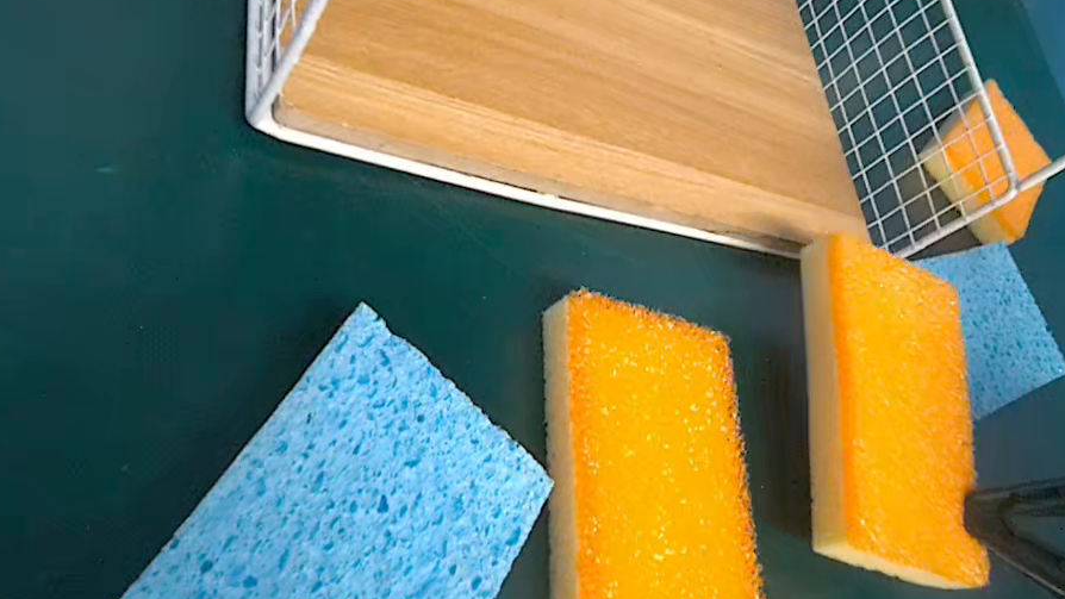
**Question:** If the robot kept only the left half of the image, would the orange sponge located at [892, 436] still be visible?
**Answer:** no

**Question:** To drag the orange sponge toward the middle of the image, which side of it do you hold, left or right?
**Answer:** left

